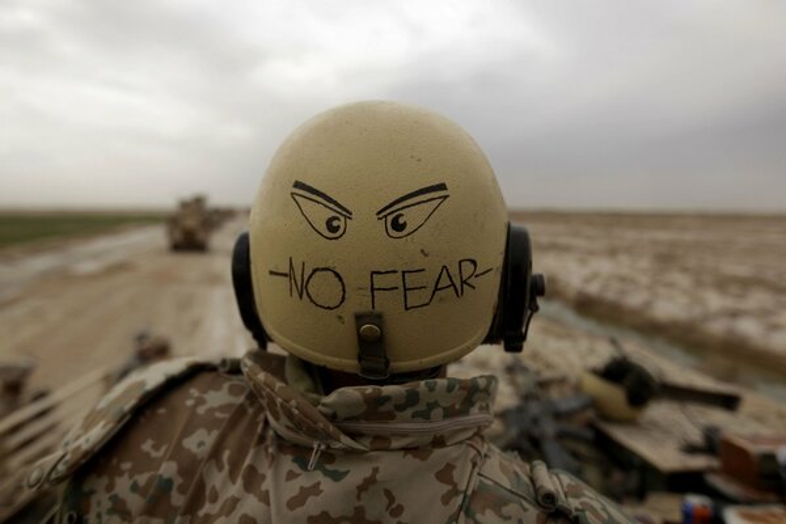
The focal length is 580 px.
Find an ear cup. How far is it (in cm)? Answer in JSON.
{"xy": [516, 292], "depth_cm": 60.8}
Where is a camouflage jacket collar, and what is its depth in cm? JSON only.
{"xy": [377, 413], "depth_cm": 49.0}
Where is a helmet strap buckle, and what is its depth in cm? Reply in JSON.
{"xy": [371, 346], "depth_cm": 54.9}
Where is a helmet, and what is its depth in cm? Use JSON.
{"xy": [375, 241], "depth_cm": 54.0}
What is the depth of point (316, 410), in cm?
48.3
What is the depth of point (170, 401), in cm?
60.3
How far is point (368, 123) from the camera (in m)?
0.57
